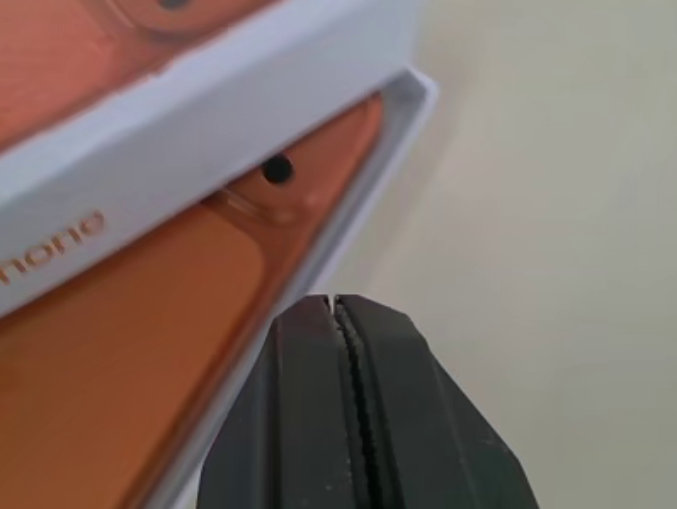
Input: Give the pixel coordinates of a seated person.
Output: I can't see the seated person here.
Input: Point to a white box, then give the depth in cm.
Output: <410, 102>, 17.1cm
